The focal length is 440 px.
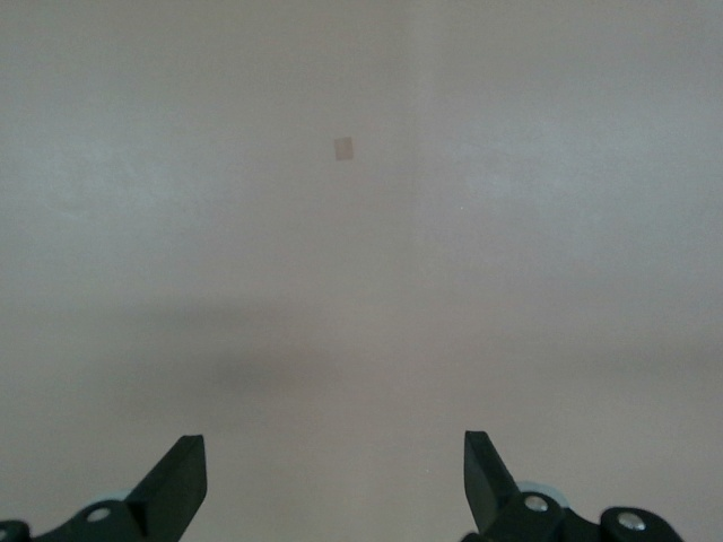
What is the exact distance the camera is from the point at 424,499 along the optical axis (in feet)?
2.097

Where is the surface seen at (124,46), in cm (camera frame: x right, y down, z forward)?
(-31.5, -30.1, 57.0)

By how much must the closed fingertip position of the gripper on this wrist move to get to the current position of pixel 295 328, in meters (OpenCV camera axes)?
(-0.087, 0.011, 0.448)

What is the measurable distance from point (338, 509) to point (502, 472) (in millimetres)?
604

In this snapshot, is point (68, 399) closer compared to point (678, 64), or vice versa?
point (678, 64)

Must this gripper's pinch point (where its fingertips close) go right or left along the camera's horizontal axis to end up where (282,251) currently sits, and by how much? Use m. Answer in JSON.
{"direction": "left", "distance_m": 0.102}

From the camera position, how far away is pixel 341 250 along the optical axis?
1.960 feet

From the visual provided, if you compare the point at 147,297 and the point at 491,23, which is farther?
the point at 147,297

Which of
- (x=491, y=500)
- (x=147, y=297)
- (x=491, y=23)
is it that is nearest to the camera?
(x=491, y=500)

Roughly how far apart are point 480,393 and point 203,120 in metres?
0.532

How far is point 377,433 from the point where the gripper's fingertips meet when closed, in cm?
49.3

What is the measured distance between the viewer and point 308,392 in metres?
0.623

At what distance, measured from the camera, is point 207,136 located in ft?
1.908

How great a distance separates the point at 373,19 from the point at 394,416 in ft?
1.753

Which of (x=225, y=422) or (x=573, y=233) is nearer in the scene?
(x=573, y=233)

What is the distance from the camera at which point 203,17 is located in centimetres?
56.3

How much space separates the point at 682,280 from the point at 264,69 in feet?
2.061

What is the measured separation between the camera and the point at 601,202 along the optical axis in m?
0.581

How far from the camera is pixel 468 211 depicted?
1.924ft

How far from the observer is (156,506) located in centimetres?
11.6

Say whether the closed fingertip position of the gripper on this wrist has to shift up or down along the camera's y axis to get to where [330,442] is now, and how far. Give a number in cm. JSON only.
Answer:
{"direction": "down", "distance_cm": 17.8}

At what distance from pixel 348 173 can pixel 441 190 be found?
0.125 metres

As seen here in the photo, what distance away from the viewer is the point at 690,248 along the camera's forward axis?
58.5 cm

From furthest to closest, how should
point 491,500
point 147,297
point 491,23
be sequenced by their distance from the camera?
point 147,297 → point 491,23 → point 491,500

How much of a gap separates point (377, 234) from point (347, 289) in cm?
8.7

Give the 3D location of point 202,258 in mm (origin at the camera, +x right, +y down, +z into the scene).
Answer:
(-224, -25, 603)

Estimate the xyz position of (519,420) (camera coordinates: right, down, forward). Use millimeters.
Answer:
(219, 206, 621)
